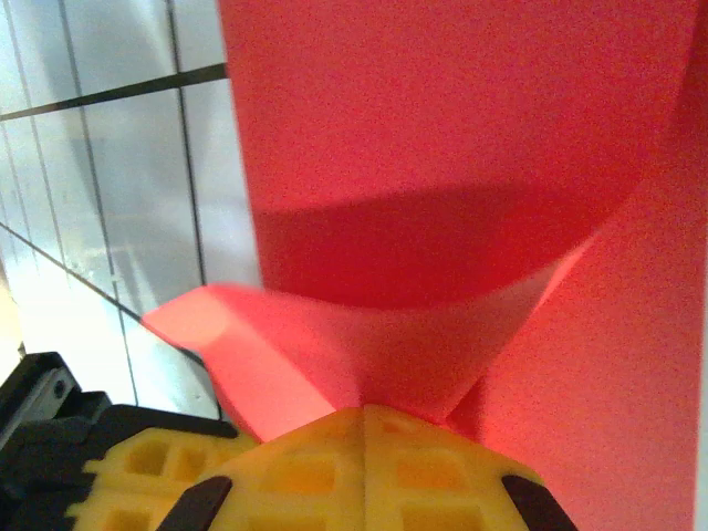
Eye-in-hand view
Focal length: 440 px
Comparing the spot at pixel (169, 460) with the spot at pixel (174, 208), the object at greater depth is the spot at pixel (174, 208).
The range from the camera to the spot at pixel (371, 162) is 3.3 inches.
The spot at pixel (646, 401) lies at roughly 2.4 inches from the camera.
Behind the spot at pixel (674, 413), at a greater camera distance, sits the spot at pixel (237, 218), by 2.7 inches.
